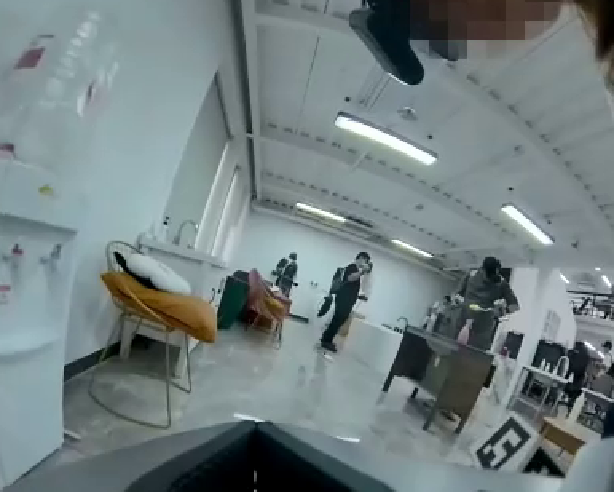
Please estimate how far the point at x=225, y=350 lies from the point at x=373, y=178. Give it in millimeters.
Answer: about 3549 mm
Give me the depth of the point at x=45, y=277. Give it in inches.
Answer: about 14.7 in
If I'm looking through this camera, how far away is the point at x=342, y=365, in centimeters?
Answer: about 285.2 cm
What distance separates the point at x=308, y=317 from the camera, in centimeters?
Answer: about 464.2 cm
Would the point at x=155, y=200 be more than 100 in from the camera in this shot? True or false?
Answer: false
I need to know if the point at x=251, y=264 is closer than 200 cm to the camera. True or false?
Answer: false
